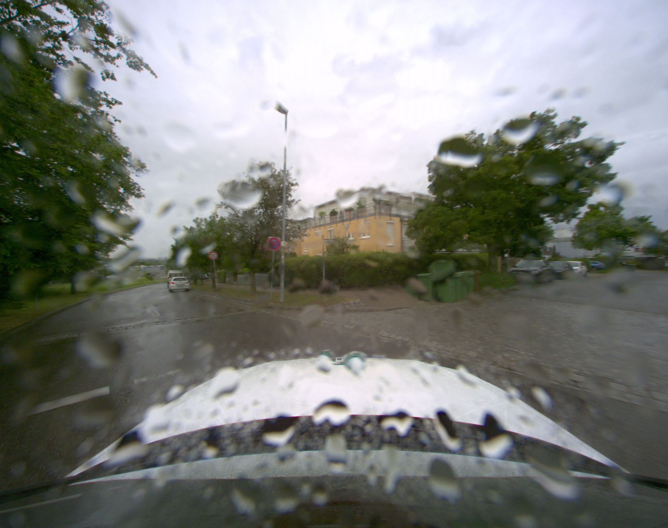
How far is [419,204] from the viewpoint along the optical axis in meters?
13.8

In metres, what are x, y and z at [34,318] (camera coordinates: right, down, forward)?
(-10.50, 1.91, 8.64)

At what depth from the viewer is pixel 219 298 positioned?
1501 cm

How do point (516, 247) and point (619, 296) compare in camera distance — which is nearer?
point (619, 296)

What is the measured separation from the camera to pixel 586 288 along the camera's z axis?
14292mm

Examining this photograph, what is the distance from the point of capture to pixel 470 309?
794 cm

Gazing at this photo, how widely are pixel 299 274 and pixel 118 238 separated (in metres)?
16.9

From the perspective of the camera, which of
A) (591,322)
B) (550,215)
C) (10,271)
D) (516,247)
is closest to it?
(591,322)

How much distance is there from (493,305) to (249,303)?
9.79 metres

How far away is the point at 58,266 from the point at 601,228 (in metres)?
48.5

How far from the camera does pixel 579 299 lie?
1009 centimetres

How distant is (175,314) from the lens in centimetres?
919

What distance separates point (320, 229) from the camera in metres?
29.3

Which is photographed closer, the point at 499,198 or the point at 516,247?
the point at 499,198

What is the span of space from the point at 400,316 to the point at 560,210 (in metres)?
9.86

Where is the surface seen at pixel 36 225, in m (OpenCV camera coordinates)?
(-11.08, -1.32, 9.16)

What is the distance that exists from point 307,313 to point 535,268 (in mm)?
16067

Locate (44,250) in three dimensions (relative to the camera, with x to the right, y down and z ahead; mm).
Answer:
(-11285, -465, 9590)

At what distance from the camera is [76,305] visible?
46.6ft

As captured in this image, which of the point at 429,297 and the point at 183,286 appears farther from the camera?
the point at 183,286

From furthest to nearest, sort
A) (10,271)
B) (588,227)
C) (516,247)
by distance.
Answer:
(588,227) > (516,247) > (10,271)

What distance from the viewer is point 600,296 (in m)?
11.0

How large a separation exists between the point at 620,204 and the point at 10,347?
5170 centimetres
